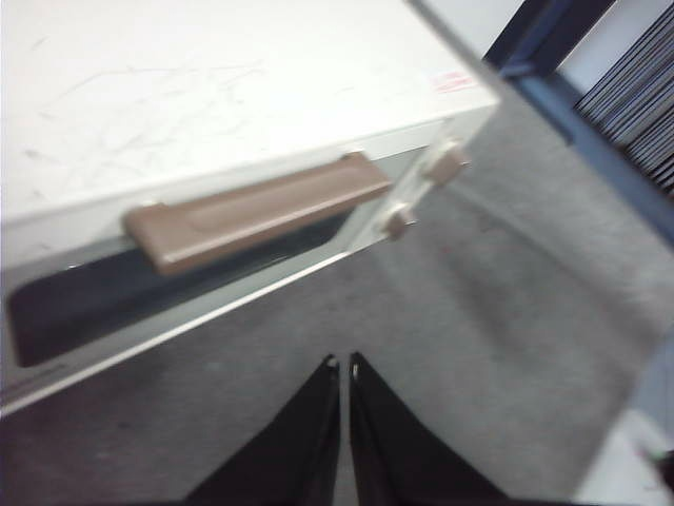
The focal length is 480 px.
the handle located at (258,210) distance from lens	20.6 cm
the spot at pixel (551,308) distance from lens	57.6 cm
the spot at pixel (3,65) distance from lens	17.6 cm
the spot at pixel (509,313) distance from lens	53.6 cm
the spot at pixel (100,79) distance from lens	19.2 cm
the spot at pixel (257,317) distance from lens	39.4 cm
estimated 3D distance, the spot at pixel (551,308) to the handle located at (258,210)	47.4 cm
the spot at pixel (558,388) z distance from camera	50.4 cm
